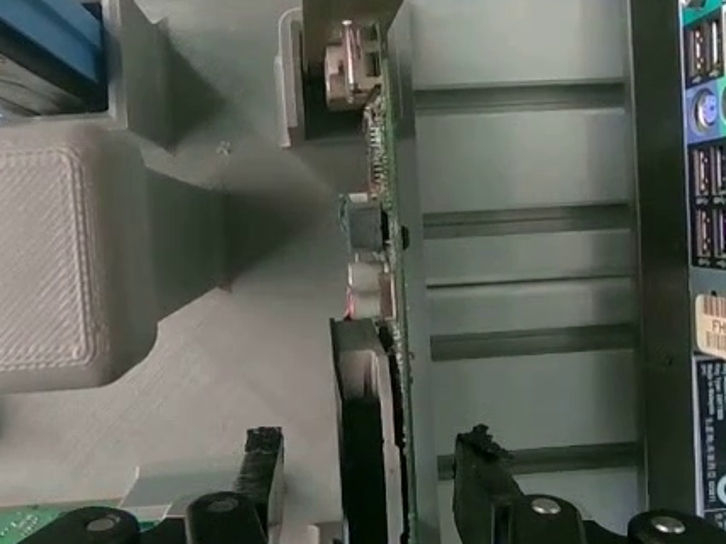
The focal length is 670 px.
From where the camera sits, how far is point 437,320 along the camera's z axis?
0.723 feet

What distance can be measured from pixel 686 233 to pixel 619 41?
66mm

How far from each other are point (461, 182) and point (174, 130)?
9.3 cm

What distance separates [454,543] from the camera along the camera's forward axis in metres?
0.23

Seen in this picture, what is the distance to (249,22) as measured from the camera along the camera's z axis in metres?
0.21

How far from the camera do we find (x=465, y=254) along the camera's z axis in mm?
220

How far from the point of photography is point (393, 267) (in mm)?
135

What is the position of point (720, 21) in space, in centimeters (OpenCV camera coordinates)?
(9.8, -6.9, 18.2)

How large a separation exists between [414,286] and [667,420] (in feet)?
0.29

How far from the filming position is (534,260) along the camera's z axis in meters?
0.22

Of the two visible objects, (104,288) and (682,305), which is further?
(682,305)

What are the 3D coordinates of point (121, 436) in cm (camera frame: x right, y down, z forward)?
(-7.6, 5.2, 21.0)

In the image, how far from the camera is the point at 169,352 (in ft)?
0.69

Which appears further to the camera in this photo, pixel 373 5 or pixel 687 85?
pixel 687 85

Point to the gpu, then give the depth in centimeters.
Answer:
(374,221), 13.9 centimeters

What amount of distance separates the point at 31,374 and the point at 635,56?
193 mm

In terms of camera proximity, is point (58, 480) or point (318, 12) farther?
point (58, 480)

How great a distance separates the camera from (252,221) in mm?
209
